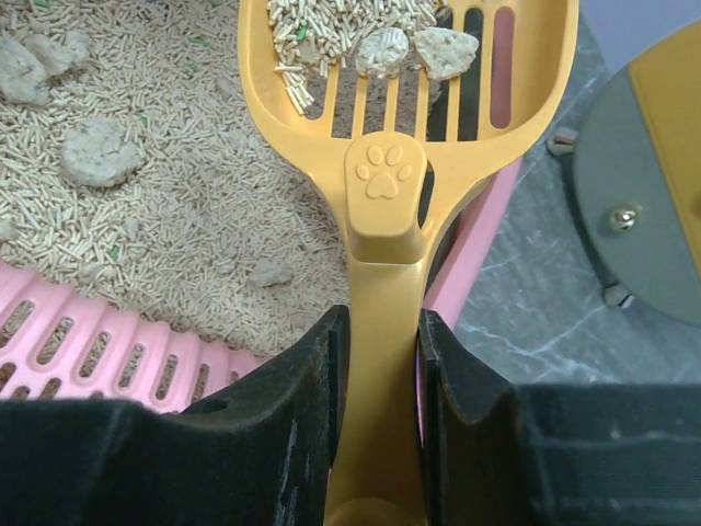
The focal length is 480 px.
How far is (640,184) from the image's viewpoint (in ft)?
1.128

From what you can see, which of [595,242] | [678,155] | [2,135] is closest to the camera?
[2,135]

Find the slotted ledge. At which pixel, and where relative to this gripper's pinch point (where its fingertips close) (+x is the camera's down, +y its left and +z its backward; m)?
(52,340), offset (0.007, 0.107, -0.016)

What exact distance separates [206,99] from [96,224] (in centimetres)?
8.5

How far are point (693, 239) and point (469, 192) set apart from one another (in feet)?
0.980

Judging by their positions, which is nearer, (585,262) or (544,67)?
(544,67)

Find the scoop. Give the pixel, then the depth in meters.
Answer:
(402, 99), 0.167 meters

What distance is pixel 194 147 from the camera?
0.820 feet

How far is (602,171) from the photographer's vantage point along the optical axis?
1.200 feet

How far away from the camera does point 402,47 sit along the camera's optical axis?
6.29 inches

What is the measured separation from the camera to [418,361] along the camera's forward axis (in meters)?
0.113

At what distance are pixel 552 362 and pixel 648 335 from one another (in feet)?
0.523

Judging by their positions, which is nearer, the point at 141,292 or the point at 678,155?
the point at 141,292

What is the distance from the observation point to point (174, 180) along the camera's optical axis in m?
0.242

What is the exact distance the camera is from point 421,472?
11.5 cm

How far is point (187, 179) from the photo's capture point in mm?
247

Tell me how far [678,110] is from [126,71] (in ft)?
1.121

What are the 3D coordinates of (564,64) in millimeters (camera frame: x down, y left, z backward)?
(-59, -63, -133)

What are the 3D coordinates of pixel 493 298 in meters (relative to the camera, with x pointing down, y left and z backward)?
(0.027, -0.110, -0.356)
